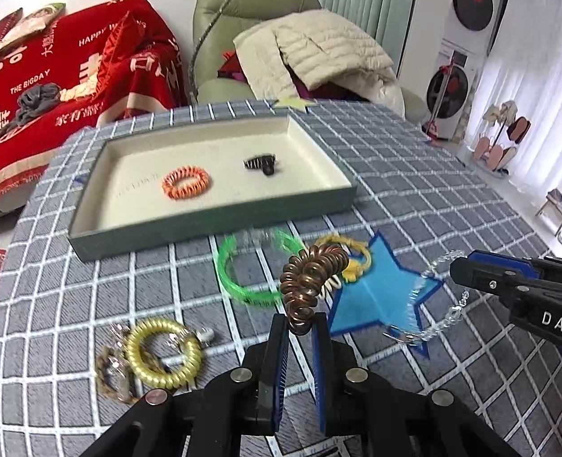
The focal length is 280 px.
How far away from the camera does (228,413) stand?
5.9 centimetres

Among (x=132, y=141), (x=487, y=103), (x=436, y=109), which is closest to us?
(x=132, y=141)

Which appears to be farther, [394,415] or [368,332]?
[368,332]

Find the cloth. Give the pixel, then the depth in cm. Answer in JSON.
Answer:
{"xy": [454, 194], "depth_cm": 35.6}

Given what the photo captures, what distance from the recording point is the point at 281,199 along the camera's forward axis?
251 millimetres

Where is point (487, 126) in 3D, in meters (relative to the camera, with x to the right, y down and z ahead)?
(1.715, -0.918, 1.738)

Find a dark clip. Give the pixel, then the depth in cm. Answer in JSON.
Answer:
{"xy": [261, 164], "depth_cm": 32.8}

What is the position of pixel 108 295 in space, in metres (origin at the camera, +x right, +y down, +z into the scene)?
(-0.148, 0.053, 0.197)

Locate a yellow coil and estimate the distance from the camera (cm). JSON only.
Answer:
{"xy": [163, 359], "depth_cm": 16.6}

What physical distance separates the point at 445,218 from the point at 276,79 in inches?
25.60

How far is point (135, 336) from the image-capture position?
16.3 cm

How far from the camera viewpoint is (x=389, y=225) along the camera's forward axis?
0.941 ft

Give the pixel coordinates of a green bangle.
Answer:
[253, 271]

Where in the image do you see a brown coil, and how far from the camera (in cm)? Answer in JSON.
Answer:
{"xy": [311, 278], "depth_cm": 12.9}

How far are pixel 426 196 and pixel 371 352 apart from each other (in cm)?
24.9

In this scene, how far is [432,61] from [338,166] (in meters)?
1.545

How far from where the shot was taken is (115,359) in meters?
0.150

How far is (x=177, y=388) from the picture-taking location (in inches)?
5.93

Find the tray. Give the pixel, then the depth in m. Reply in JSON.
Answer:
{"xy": [323, 202], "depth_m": 0.272}

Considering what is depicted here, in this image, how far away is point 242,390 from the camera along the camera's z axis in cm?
7.0

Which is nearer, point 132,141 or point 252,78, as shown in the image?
point 132,141

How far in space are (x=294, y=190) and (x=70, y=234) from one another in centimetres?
24.2

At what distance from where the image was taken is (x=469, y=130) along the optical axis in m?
2.038
